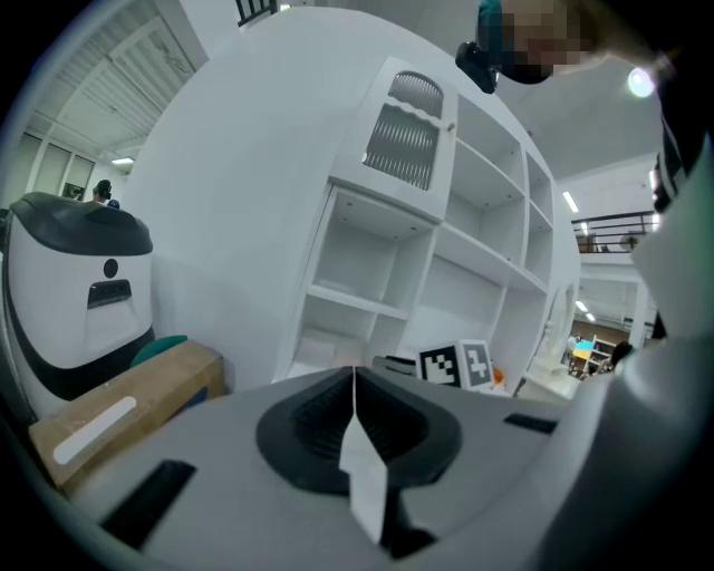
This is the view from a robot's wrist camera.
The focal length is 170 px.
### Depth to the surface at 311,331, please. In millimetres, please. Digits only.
608

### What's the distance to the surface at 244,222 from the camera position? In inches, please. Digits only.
22

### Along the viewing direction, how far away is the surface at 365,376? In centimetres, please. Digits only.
9

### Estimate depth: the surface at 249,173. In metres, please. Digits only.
0.53

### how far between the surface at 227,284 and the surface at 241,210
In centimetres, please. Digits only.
29

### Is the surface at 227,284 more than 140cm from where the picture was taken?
no

